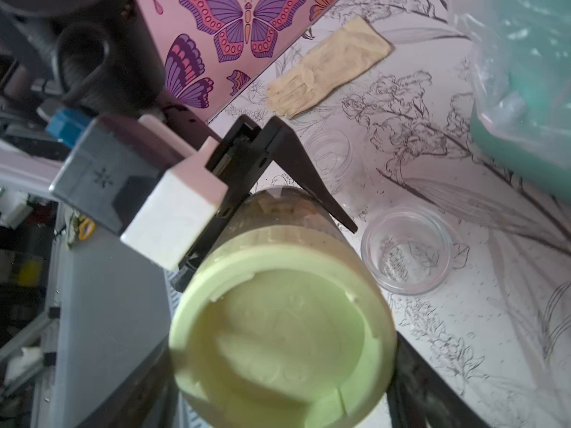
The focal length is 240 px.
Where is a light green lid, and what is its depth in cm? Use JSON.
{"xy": [267, 297], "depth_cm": 7.6}
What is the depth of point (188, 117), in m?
0.177
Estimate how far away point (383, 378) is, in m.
0.072
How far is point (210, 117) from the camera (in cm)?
72.0
